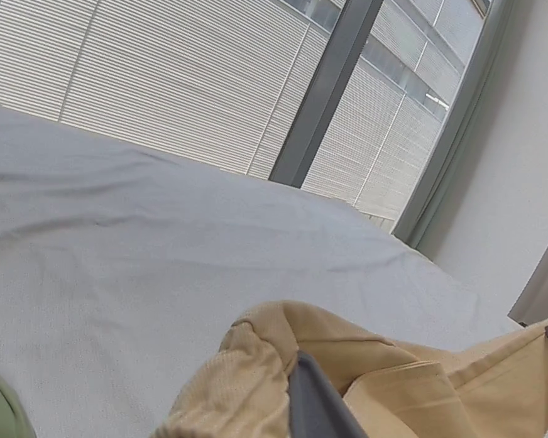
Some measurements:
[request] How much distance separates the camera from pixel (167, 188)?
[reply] 30.6 inches.
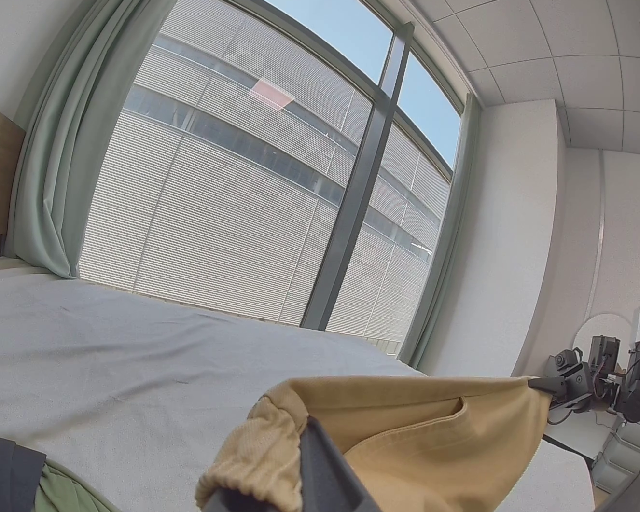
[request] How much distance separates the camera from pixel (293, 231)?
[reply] 56.0 inches.
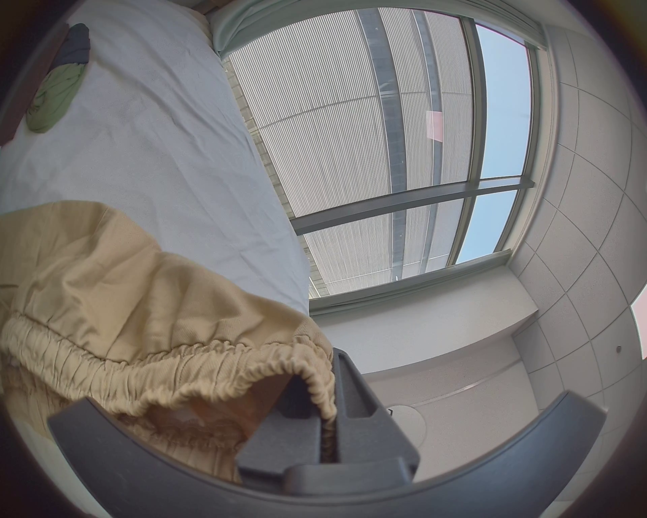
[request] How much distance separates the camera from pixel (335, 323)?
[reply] 74.8 inches.
